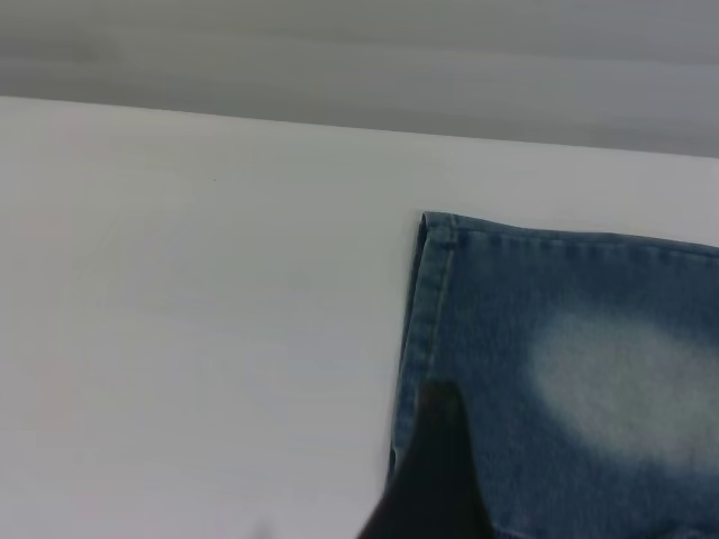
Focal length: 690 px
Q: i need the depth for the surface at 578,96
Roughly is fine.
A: 52 centimeters from the camera.
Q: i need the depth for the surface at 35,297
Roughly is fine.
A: 41 centimeters from the camera.
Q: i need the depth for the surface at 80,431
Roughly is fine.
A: 37 centimeters from the camera.
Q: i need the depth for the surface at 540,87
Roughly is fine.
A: 52 centimeters from the camera.
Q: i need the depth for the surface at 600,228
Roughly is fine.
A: 50 centimeters from the camera.
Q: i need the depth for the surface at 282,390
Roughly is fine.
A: 40 centimeters from the camera.
